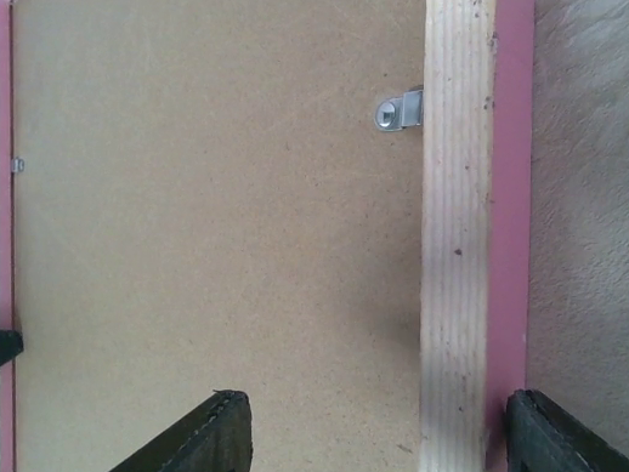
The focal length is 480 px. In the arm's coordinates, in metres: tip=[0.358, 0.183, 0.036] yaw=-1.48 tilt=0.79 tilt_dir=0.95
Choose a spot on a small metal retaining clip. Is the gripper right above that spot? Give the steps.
Small metal retaining clip: pixel (397, 114)
Spot straight below the gripper: (421, 399)
Error right in the image ≈ -0.005 m
Error up in the image ≈ 0.066 m
Image right, in the arm's axes = (cos(yaw), sin(yaw)) = (cos(-1.48), sin(-1.48)) = (0.091, -0.996)
Image up, in the arm's axes = (-sin(yaw), cos(yaw)) = (0.996, 0.091)
Move = error right · image right + error up · image up = -0.005 · (0.091, -0.996) + 0.066 · (0.996, 0.091) = (0.065, 0.011) m
New position = tip + move = (0.358, 0.183) + (0.065, 0.011) = (0.423, 0.194) m
Length of the move = √(0.065² + 0.011²) = 0.066 m
Lined up (within 0.02 m)? 0.066 ≥ 0.02, so no
